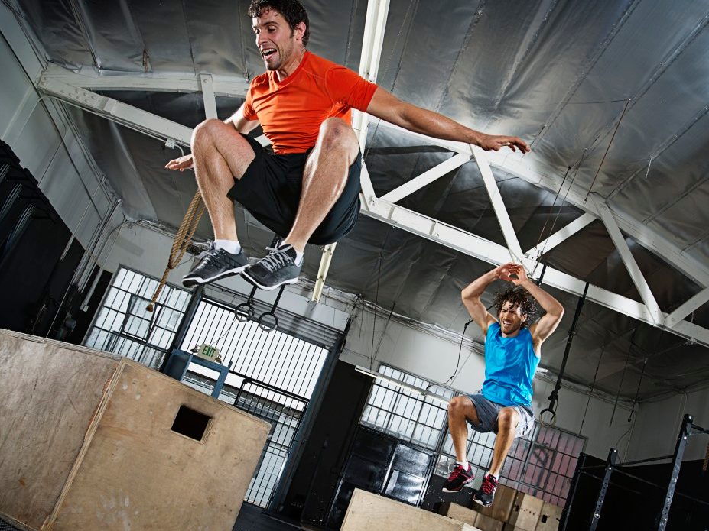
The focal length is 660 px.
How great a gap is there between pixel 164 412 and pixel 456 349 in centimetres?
886

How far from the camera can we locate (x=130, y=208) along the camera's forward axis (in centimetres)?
1008

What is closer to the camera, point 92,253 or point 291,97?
point 291,97

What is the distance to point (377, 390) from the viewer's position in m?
10.3

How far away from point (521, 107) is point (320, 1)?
6.25 ft

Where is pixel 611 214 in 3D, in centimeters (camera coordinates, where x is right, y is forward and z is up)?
(258, 640, 51)

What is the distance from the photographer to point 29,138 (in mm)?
6746

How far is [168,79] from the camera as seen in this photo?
21.0ft

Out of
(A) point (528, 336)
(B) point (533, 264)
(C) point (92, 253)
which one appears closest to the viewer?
(A) point (528, 336)

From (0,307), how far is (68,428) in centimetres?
630

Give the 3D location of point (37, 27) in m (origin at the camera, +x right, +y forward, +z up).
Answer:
(-2.87, 6.18, 2.17)

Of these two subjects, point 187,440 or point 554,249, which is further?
point 554,249

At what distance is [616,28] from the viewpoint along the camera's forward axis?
4.42 metres

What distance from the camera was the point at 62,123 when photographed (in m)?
7.38

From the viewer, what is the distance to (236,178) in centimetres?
215

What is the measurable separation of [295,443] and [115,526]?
26.2ft

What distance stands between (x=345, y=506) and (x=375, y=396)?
1.66 meters

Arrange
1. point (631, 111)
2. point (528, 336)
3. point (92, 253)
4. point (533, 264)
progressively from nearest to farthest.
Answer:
point (528, 336), point (631, 111), point (533, 264), point (92, 253)

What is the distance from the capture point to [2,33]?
5756 mm

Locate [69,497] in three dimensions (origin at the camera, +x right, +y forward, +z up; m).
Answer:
(-0.78, 1.87, -0.64)

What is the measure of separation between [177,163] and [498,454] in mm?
2343

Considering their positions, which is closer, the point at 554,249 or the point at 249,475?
the point at 249,475

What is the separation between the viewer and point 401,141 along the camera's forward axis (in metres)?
6.67
